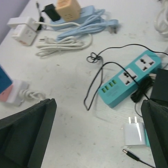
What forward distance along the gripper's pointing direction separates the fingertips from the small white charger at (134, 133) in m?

0.036

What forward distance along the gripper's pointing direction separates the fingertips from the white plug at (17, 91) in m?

0.205

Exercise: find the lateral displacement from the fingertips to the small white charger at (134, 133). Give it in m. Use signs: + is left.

-0.068

